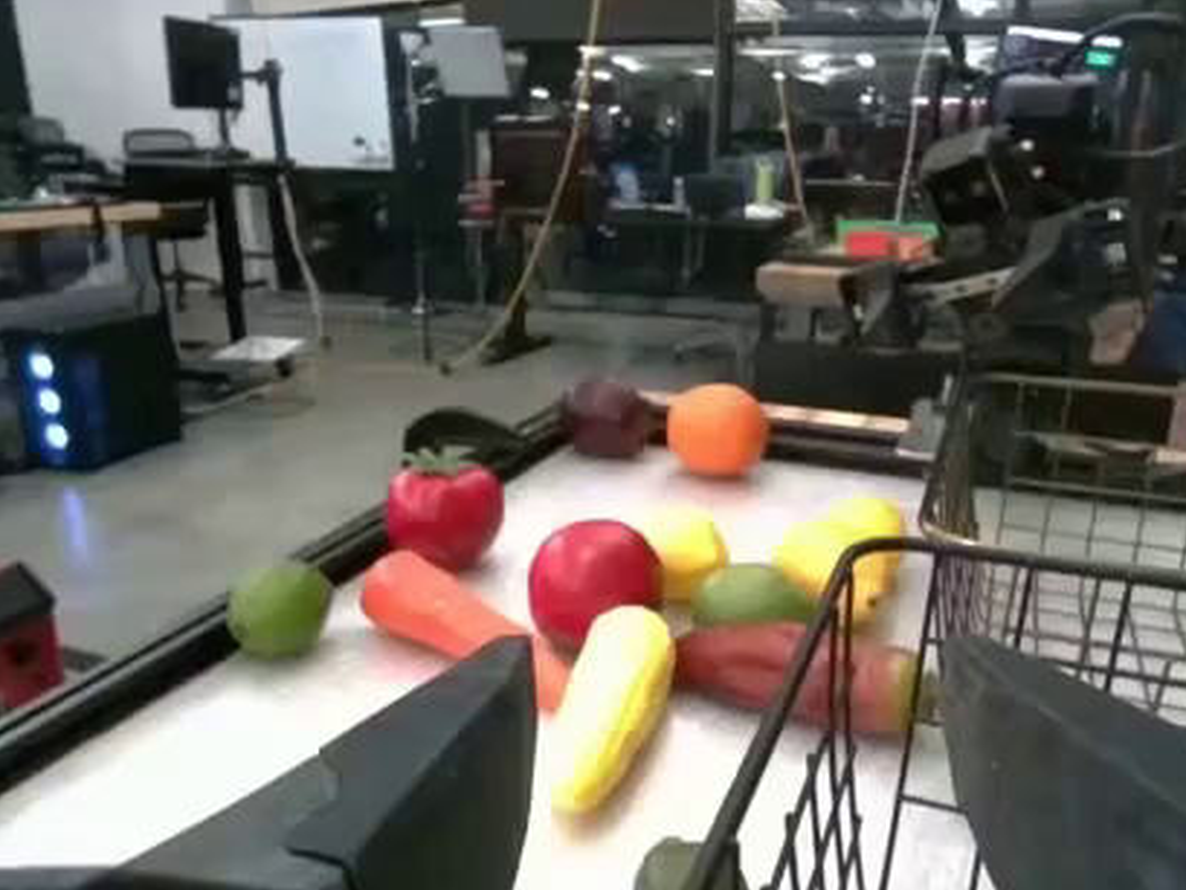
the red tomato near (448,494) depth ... 21.7 in.
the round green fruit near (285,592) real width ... 1.8 in.
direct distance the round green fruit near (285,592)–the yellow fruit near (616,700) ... 7.3 in.
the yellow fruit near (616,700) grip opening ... 1.6 in.
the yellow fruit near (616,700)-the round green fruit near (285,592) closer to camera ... The yellow fruit.
